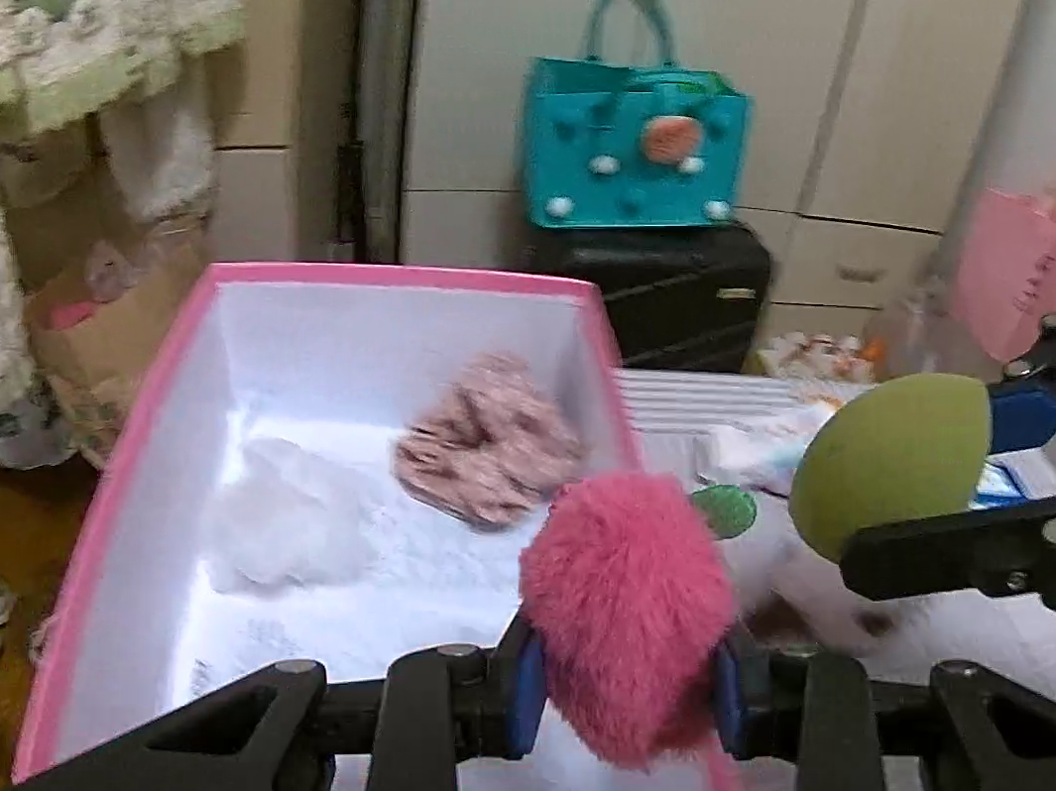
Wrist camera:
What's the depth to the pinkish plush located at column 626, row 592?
Approximately 12.6 centimeters
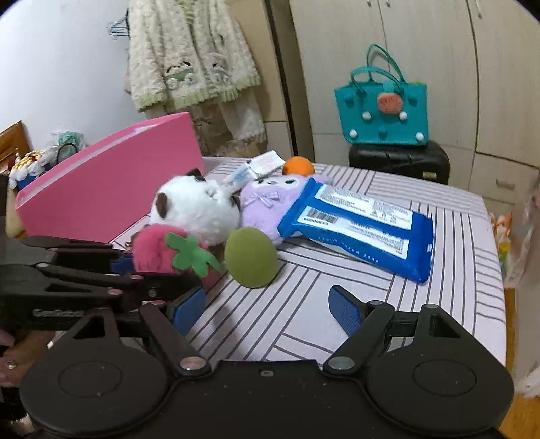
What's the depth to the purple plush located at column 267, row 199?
Approximately 22.5 centimeters
